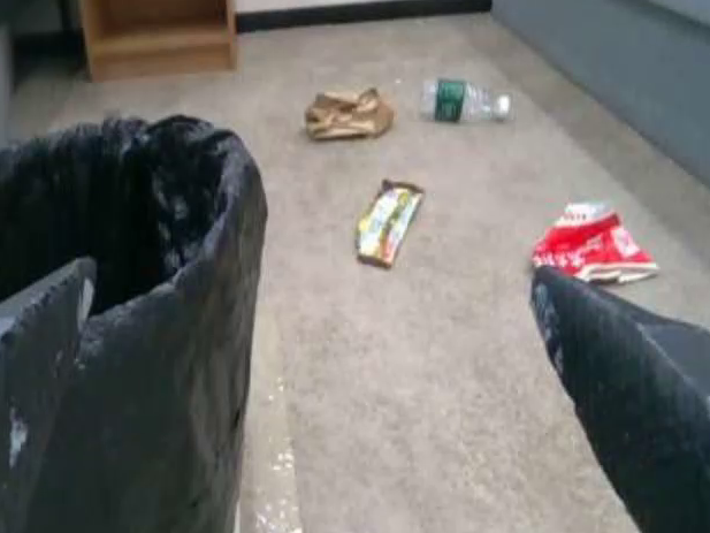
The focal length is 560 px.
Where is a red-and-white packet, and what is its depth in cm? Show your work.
Position in the image: (593, 242)
Edge pixels: (548, 228), (653, 260)
Size in pixels = sqrt((653 - 548)^2 + (260 - 228)^2) = 110 px
Physical size ≈ 14.7 cm
Depth = focal length * physical size / size in pixels = 560 * 14.7 / 110 = 74.8 cm
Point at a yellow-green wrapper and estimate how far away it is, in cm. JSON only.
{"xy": [389, 221], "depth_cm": 87.9}
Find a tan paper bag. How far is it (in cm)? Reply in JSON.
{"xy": [348, 114], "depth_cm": 112.2}
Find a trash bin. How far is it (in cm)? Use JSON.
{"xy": [166, 415], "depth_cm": 28.7}
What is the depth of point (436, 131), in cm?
113.3
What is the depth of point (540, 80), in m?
1.31
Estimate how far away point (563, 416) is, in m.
0.59
